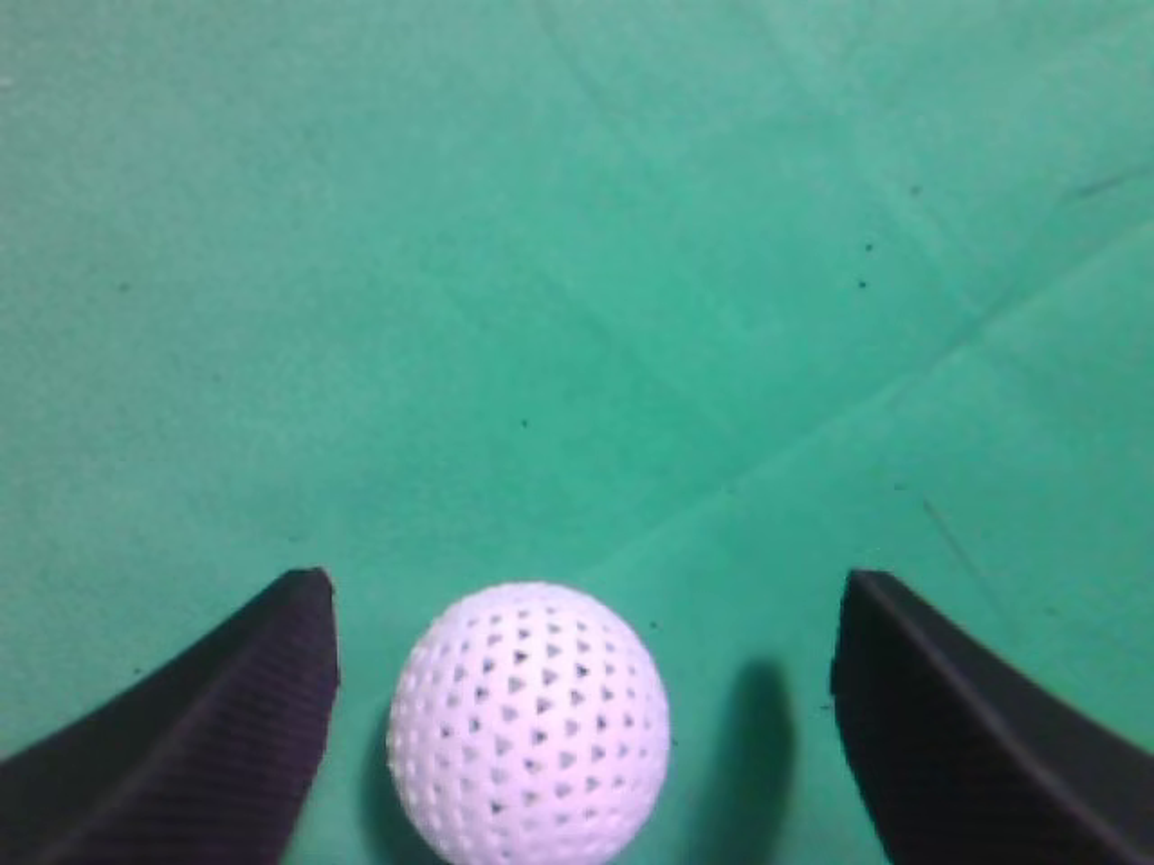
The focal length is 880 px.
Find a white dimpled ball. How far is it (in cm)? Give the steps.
Location: (531, 712)
Edge pixels: (390, 723), (668, 723)
Size in the image = 668 - 390 = 278 px
True size ≈ 3.8 cm
Distance = focal length * true size / size in the image = 880 * 3.8 / 278 = 12.0 cm
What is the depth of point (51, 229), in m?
0.151
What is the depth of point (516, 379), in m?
0.153
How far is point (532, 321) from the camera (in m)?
0.153
